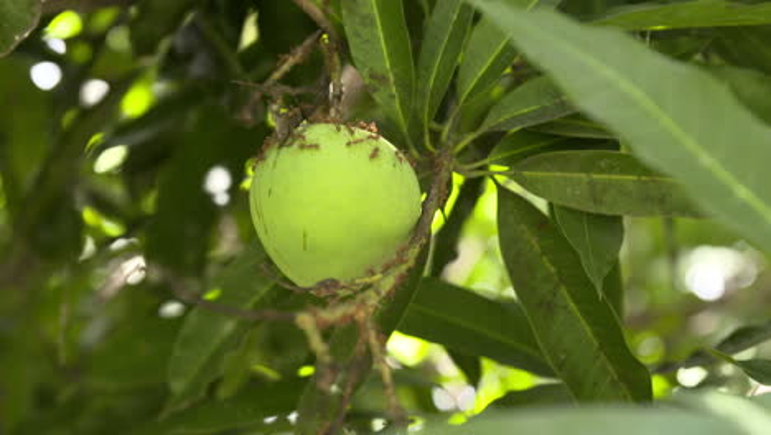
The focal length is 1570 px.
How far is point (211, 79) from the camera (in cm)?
105.0
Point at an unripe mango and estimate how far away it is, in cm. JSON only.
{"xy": [333, 203], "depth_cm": 68.0}
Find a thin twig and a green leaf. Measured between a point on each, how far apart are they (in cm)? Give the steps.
Thin twig: at (279, 74), depth: about 73.5 cm
Green leaf: at (565, 308), depth: about 78.9 cm
Difference across the image: about 18.1 cm
Depth difference = 78.9 - 73.5 = 5.4 cm
Distance = sqrt(difference across the image^2 + depth difference^2) = sqrt(18.1^2 + 5.4^2) = 18.9 cm
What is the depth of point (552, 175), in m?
0.76
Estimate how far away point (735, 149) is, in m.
0.55
